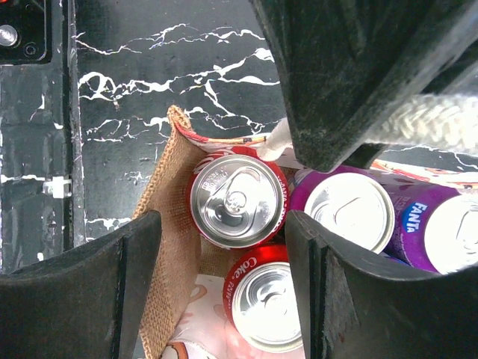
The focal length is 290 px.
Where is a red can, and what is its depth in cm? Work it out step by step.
Location: (237, 192)
Edge pixels: (189, 209), (287, 186)
Size in pixels = √((287 − 189)² + (209 − 186)²) = 101 px
True size ≈ 5.7 cm
Depth = focal length × true size ÷ size in pixels = 290 × 5.7 ÷ 101 = 16.4 cm
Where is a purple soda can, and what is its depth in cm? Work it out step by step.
Location: (346, 200)
Edge pixels: (296, 173), (393, 224)
Size in pixels = √((393 − 296)² + (224 − 173)²) = 110 px
True size ≈ 6.7 cm
Depth = focal length × true size ÷ size in pixels = 290 × 6.7 ÷ 110 = 17.7 cm
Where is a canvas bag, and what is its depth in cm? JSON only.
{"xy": [158, 196], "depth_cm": 14.5}
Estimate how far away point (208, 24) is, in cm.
28.4
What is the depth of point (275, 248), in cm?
17.7
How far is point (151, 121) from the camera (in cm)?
28.3
